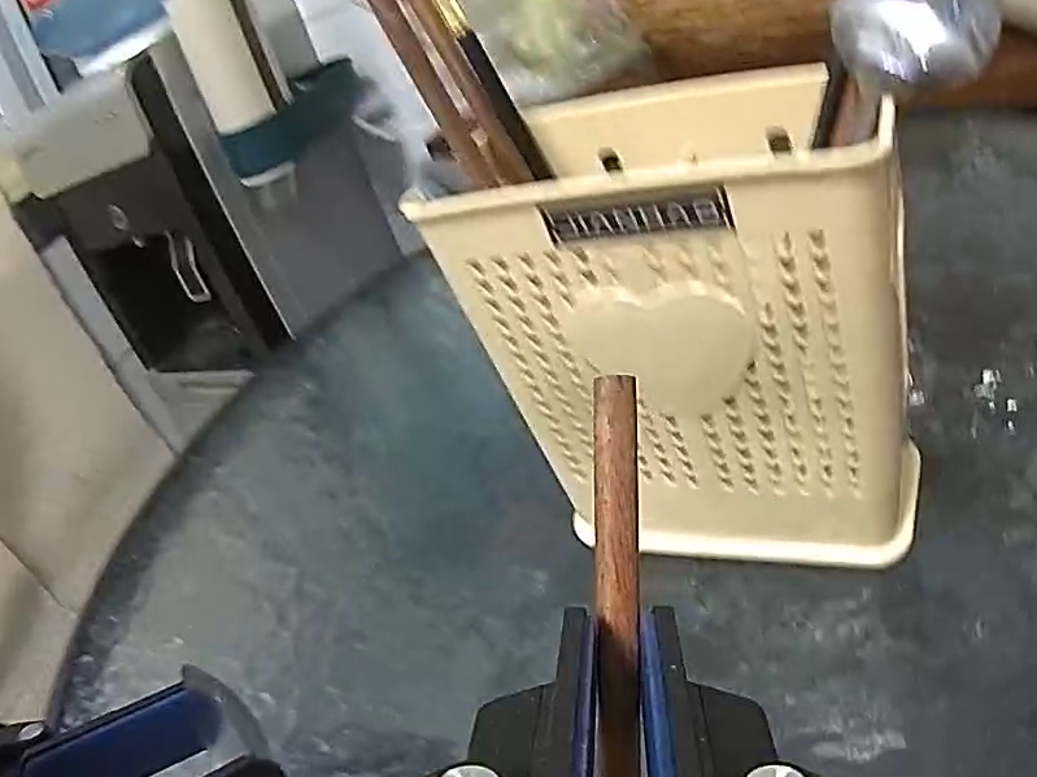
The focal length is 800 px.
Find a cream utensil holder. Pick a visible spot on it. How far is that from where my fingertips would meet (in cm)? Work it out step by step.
Where the fingertips would meet: pixel (617, 644), depth ≈ 12.9 cm
Cream utensil holder: pixel (731, 274), depth ≈ 20.9 cm
Ahead = object depth − fingertip depth = 20.9 − 12.9 = 8.0 cm
Right of the fingertips ≈ 3.1 cm
Down from the fingertips ≈ -7.6 cm
Straight-line distance = √(ahead² + right² + down²) = √(8.0² + 3.1² + (-7.6)²) = 11.5 cm
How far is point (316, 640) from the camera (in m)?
0.327
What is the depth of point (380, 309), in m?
0.553
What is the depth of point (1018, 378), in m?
0.320
